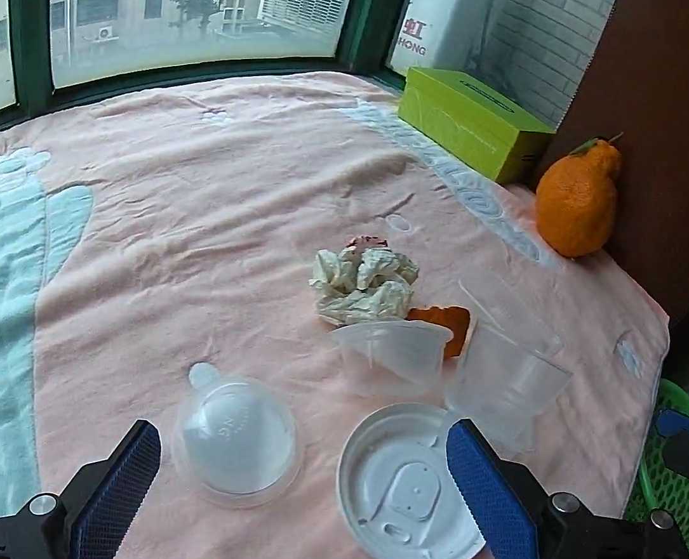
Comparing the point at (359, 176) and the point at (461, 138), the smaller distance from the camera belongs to the point at (359, 176).
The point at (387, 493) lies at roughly 7.1 in from the camera.
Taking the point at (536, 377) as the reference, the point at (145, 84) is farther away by 11.7 in.
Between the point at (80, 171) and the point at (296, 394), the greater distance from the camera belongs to the point at (80, 171).
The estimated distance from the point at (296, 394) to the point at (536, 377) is 5.2 in.
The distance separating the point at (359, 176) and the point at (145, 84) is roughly 14.4 in.
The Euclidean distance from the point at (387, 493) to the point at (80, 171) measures 14.9 in.
